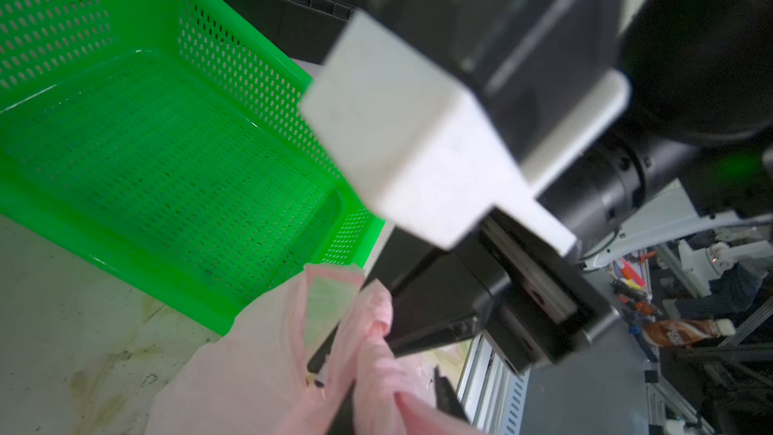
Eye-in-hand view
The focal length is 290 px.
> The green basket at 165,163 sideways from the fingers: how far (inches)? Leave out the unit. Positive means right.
-10.2
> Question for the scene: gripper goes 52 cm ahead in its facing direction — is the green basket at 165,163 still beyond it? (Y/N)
N.
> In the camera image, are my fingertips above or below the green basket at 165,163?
Below.
